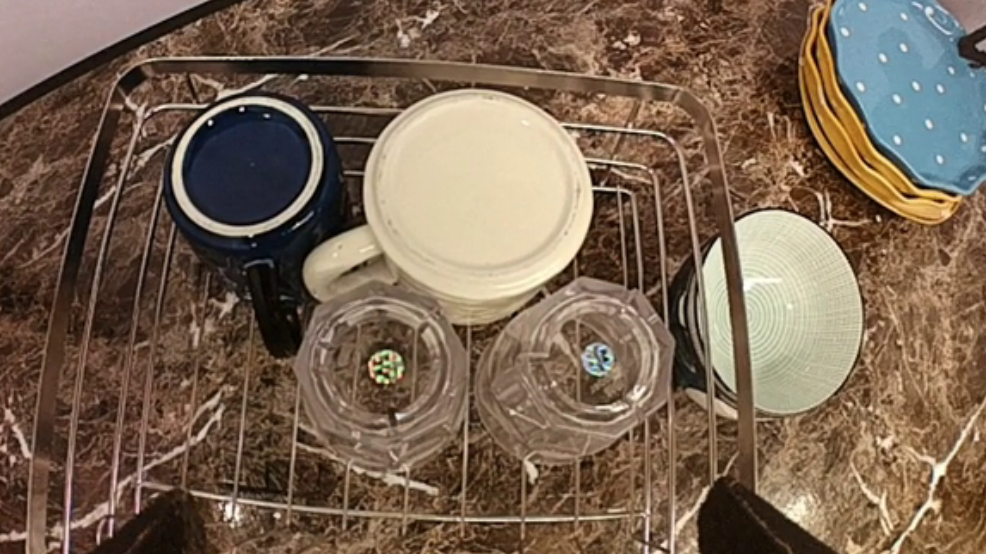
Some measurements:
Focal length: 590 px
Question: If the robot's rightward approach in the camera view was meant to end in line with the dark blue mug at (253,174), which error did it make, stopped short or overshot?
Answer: overshot

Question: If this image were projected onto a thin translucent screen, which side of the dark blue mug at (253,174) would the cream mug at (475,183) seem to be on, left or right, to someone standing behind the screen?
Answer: left

